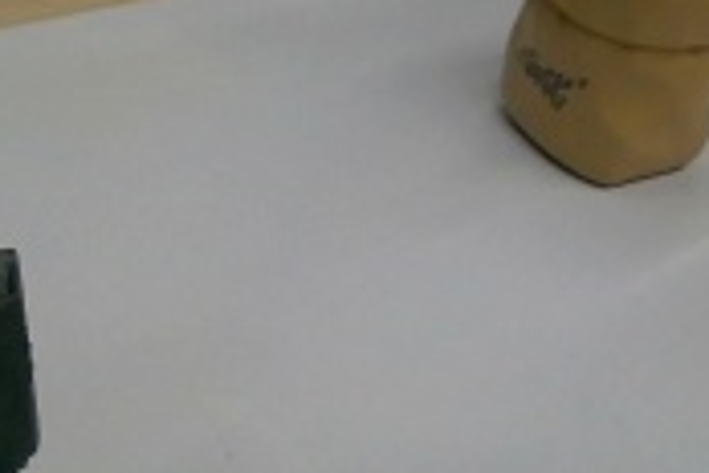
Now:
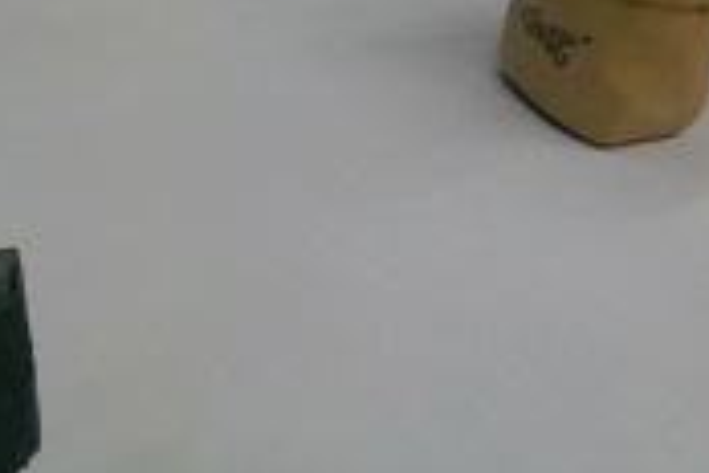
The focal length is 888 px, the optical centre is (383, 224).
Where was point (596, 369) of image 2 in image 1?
[589, 424]
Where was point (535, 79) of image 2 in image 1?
[535, 119]
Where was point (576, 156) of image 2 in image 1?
[577, 196]
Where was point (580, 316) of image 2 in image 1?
[575, 368]
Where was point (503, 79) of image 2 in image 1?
[505, 116]
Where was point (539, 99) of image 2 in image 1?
[541, 139]
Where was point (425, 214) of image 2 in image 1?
[424, 265]
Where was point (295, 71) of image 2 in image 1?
[300, 117]
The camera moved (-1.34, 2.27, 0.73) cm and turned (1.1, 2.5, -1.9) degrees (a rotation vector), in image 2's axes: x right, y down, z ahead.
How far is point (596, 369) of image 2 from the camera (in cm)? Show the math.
Same point in image 1: (589, 424)
Lens distortion: small
With the camera's turn undone = (589, 424) rotated by (-1.1, -2.5, 1.9) degrees = (542, 446)
Disparity in y = 446 - 369 = 77 px
Pixels from centre = 446 - 224 = 222 px
Depth = (focal length · move down - pixels from centre · move ahead) / disparity = (888 · 2.27 - 222 · 0.73) / 77 = (2015.76 - 162.06) / 77 = 1853.7 / 77 = 24.1 cm
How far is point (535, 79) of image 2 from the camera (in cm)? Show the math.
Same point in image 1: (535, 119)
Lens distortion: small
With the camera's turn undone = (535, 119) rotated by (-1.1, -2.5, 1.9) degrees = (498, 141)
Disparity in y = 141 - 79 = 62 px
Pixels from centre = 141 - 224 = -83 px
Depth = (focal length · move down - pixels from centre · move ahead) / disparity = (888 · 2.27 - (-83) · 0.73) / 62 = (2015.76 - (-60.59)) / 62 = 2076.35 / 62 = 33.5 cm
